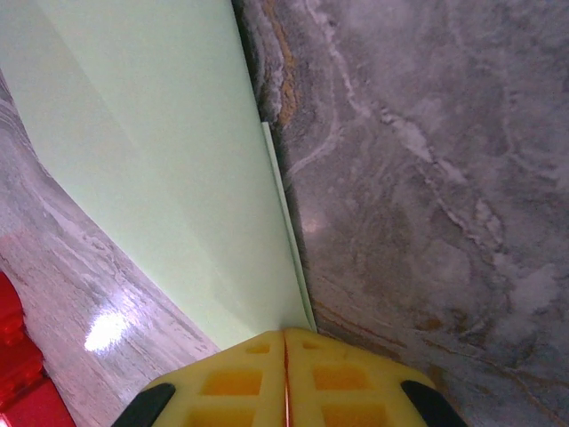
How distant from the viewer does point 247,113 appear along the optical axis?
0.236ft

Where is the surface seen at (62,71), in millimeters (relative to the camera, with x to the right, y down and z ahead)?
(-66, -42, 101)

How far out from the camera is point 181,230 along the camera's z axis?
9.8cm

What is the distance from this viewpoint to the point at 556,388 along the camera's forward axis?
0.200 feet

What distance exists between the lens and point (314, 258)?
0.079 m

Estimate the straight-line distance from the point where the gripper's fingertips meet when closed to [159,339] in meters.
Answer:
0.064

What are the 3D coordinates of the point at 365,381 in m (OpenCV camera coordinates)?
(0.016, 0.033, 0.067)

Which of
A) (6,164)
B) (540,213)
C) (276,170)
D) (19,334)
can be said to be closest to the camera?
(540,213)

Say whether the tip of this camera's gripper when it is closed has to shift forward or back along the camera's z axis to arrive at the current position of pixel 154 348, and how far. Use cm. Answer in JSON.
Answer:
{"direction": "forward", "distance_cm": 4.4}

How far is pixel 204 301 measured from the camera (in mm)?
105

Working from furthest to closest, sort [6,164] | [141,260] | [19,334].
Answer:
1. [19,334]
2. [6,164]
3. [141,260]

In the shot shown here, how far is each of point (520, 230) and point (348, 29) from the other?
4.3cm

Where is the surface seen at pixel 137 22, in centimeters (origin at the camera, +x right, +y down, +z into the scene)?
(-3.4, -4.4, 7.9)

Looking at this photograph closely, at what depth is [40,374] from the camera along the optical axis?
0.767ft

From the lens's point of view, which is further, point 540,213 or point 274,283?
point 274,283

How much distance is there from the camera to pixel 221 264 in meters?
0.095

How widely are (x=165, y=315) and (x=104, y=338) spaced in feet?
0.200

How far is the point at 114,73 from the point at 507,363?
0.362ft

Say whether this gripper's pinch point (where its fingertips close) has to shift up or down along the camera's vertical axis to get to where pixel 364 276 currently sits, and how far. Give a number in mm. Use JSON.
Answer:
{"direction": "up", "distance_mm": 22}

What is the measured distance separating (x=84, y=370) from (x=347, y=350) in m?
0.183

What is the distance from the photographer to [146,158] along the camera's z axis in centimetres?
9.5

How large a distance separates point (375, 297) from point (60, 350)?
208 mm

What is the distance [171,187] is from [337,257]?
0.049 meters

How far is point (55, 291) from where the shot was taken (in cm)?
17.1

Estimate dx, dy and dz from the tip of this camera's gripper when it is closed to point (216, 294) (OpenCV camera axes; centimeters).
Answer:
(-2.1, -1.2, 0.8)

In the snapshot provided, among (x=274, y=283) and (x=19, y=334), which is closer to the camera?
(x=274, y=283)

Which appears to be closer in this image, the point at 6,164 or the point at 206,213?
the point at 206,213
